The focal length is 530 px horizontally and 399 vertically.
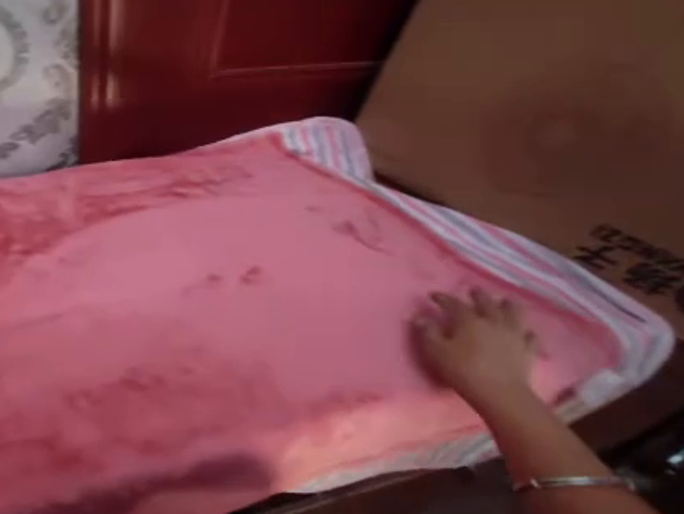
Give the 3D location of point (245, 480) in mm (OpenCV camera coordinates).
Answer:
(-71, 234, 426)

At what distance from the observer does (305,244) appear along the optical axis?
0.67 metres

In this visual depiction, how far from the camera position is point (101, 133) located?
2.311ft

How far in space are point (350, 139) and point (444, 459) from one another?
2.073 ft

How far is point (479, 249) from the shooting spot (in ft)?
2.59

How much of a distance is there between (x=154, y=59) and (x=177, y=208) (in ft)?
0.83

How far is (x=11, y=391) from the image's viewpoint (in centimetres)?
35.1

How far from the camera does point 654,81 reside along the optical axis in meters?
0.68

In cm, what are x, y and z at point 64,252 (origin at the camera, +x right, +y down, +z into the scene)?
(-28.5, -0.8, 51.7)

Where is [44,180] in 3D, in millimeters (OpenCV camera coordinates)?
(-383, -143, 639)

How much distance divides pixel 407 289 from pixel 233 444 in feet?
1.05

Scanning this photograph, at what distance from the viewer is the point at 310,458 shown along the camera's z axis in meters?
0.46

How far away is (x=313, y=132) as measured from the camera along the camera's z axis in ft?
3.13

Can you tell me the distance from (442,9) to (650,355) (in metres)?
0.58

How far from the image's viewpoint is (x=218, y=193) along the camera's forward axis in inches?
28.67

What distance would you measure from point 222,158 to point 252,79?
0.15m

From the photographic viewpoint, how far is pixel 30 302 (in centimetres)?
43.9

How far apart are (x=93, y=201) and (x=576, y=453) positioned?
21.45 inches
